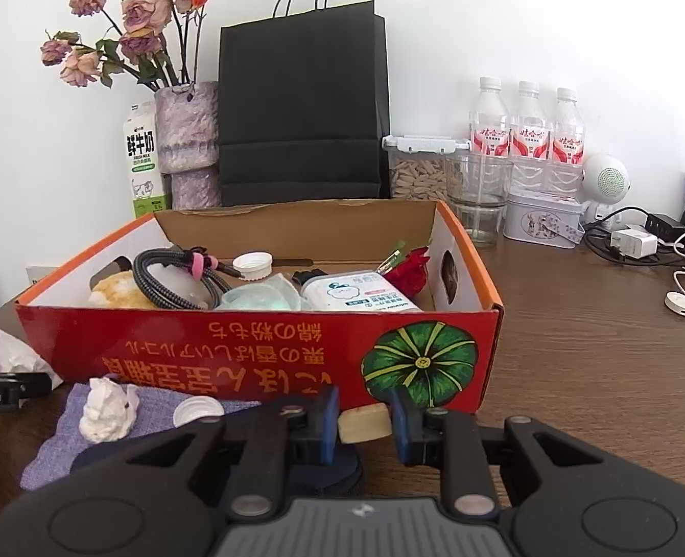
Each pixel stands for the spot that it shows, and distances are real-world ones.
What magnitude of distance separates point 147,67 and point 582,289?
0.712 meters

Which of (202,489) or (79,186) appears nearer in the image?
(202,489)

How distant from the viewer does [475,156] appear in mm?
468

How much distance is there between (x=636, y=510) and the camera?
39 millimetres

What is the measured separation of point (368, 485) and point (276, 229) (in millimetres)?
294

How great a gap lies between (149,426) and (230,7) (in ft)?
2.263

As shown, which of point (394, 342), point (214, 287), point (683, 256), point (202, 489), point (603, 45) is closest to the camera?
point (202, 489)

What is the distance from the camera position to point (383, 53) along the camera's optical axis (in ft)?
1.623

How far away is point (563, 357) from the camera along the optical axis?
0.240 m

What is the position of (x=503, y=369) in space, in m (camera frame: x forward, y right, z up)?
(0.237, 0.110, -0.061)

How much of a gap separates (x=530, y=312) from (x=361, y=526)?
0.300m

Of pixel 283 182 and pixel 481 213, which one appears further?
pixel 283 182

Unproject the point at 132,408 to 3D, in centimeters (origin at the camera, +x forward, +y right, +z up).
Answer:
(17.6, -11.6, -6.9)

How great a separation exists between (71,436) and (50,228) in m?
1.044

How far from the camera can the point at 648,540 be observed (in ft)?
0.104

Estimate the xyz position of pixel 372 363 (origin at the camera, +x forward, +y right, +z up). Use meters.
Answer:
(0.187, 0.015, -0.042)

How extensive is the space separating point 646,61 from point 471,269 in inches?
23.37

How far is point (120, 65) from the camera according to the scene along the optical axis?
0.491 metres

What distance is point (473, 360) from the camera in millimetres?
181

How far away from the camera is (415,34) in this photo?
50.8 centimetres

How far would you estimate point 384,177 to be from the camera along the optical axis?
52.9 cm

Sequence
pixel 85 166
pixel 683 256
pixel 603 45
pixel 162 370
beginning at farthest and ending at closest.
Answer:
pixel 85 166, pixel 603 45, pixel 683 256, pixel 162 370

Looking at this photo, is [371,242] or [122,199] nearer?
[371,242]
